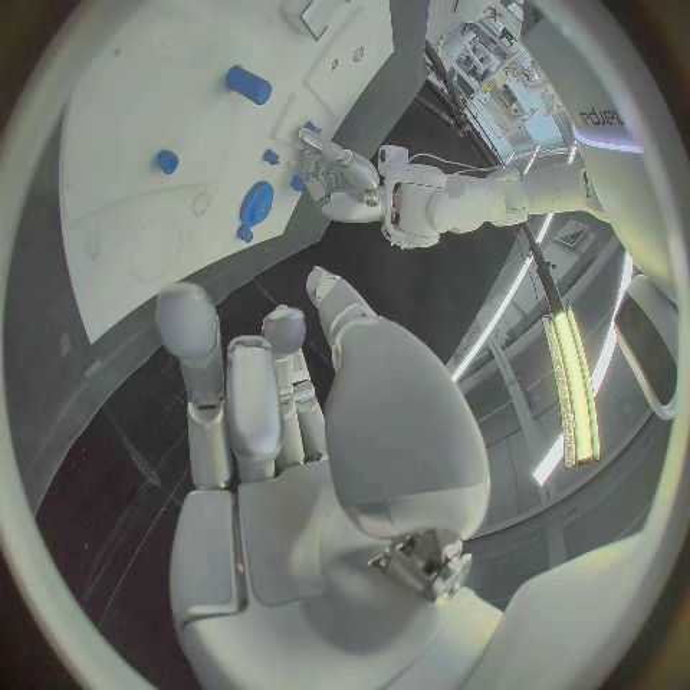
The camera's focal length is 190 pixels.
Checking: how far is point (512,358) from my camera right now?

Estimated at 1.98 meters.

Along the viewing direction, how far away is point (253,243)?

Maybe 0.33 meters.

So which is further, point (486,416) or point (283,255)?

Point (486,416).

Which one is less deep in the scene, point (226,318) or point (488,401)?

The closer one is point (226,318).

